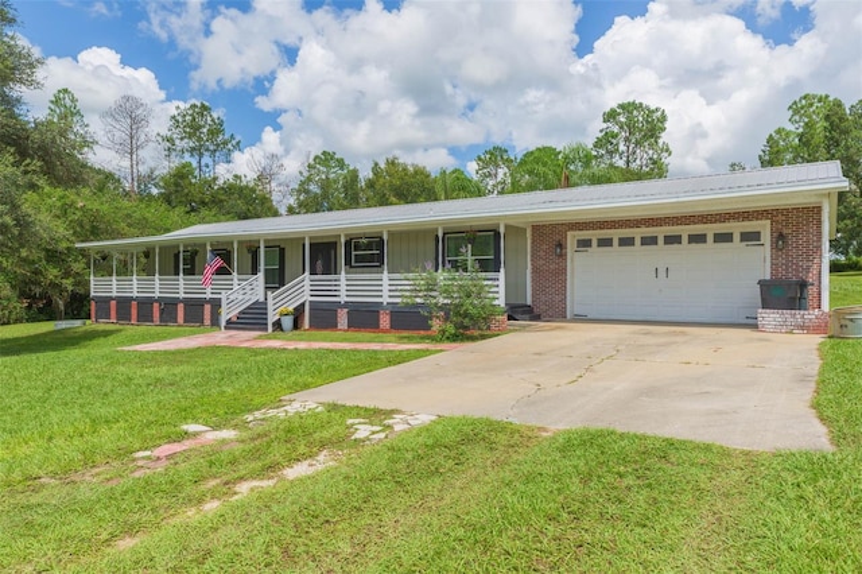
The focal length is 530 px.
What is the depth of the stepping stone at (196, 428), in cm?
478.1
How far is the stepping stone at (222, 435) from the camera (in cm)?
457.8
